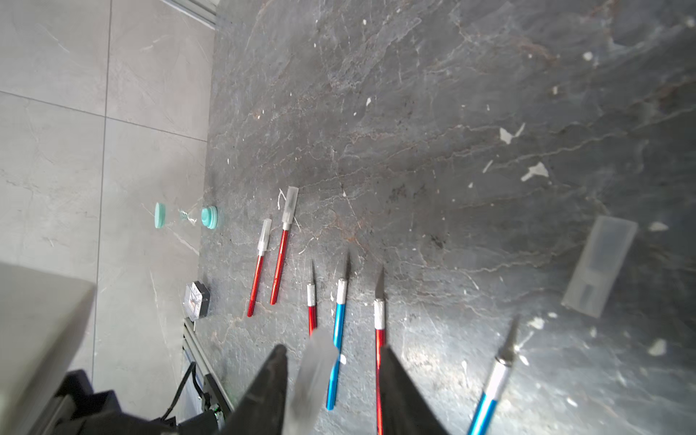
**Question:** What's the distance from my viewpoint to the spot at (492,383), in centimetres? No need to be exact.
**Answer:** The camera is 14 centimetres from the spot at (492,383).

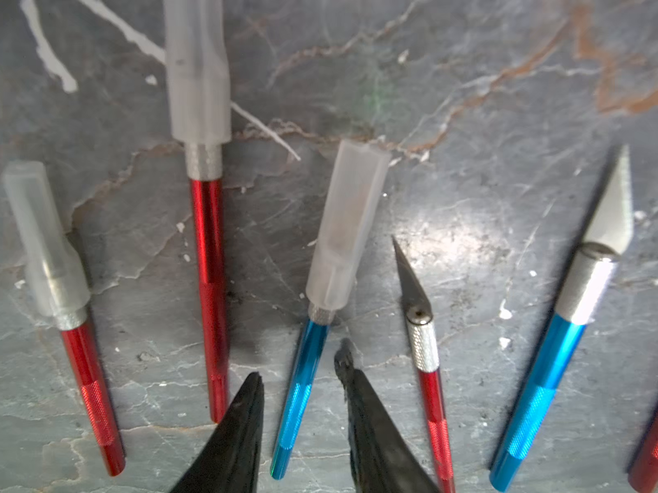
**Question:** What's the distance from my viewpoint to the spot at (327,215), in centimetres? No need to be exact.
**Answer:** The camera is 7 centimetres from the spot at (327,215).

